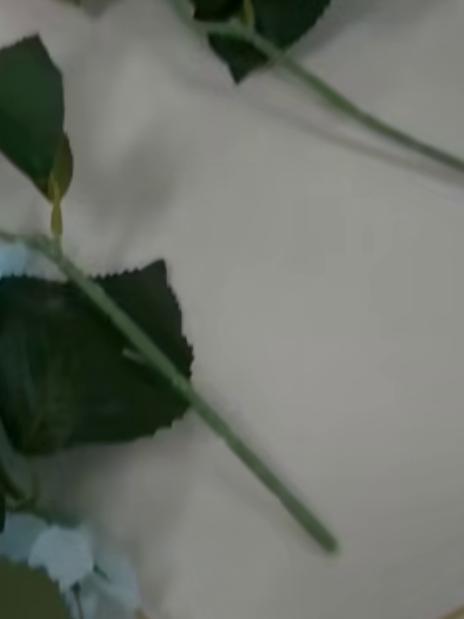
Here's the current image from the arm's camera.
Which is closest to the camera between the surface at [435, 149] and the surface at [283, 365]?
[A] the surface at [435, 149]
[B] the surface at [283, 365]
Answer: B
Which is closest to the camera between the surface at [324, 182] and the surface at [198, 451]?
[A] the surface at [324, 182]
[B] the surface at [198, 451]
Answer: B
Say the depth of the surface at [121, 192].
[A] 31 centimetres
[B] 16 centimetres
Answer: A
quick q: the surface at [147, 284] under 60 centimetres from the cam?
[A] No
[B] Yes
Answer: B
